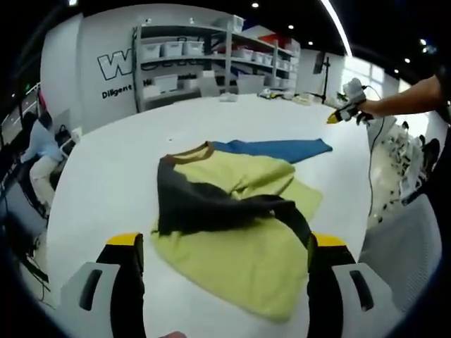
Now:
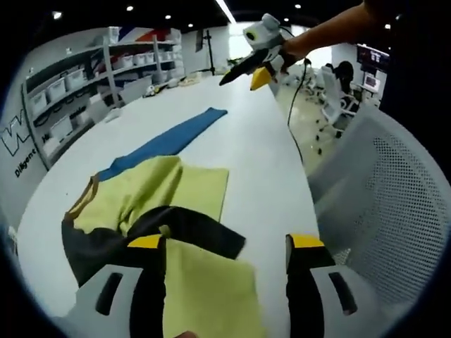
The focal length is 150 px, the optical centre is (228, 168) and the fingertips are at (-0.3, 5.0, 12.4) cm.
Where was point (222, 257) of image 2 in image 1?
[302, 245]
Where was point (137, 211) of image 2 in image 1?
[251, 190]
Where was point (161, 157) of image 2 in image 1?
[283, 161]
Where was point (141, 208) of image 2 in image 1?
[254, 190]
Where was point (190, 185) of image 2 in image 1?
[295, 192]
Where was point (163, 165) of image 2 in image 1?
[282, 168]
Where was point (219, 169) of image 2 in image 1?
[316, 191]
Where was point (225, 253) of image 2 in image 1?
[303, 244]
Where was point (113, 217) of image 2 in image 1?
[228, 183]
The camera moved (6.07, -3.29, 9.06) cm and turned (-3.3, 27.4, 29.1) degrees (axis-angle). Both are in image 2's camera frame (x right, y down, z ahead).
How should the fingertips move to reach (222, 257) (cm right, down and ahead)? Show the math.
In image 1: (302, 245)
Lens distortion: too large to triangulate
Estimated depth ≈ 13.9 cm
Right of the camera ≈ -0.7 cm
Down from the camera ≈ 9.4 cm
Offset = (right, down, depth) − fingertips = (-0.7, 9.4, 13.9) − (-0.3, 5.0, 12.4) = (-0.4, 4.4, 1.5) cm
If I closed now, would that point be between the fingertips? no
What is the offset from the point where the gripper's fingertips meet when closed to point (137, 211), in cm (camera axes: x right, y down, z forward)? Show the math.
In image 1: (251, 190)
Lens distortion: too large to triangulate
Estimated depth ≈ 19.4 cm
Right of the camera ≈ -14.0 cm
Down from the camera ≈ 6.6 cm
Offset = (right, down, depth) − fingertips = (-14.0, 6.6, 19.4) − (-0.3, 5.0, 12.4) = (-13.7, 1.6, 7.0) cm
If I closed now, would that point be between the fingertips? no
